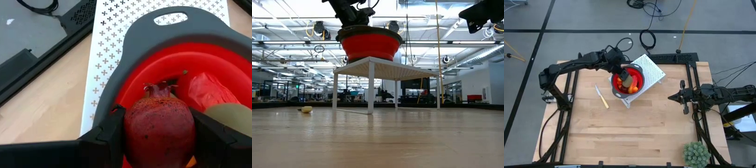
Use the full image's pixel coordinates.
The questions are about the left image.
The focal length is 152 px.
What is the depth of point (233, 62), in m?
0.161
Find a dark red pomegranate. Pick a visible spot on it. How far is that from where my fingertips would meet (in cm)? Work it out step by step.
Where the fingertips would meet: pixel (156, 111), depth ≈ 11.0 cm
Dark red pomegranate: pixel (158, 125), depth ≈ 7.7 cm
Forward = object depth - fingertip depth = 7.7 - 11.0 = -3.3 cm
Right of the fingertips ≈ -0.2 cm
Down from the fingertips ≈ 0.1 cm
Distance = √(forward² + right² + down²) = √((-3.3)² + (-0.2)² + 0.1²) = 3.3 cm
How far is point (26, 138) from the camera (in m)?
0.275
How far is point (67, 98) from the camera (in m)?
0.303
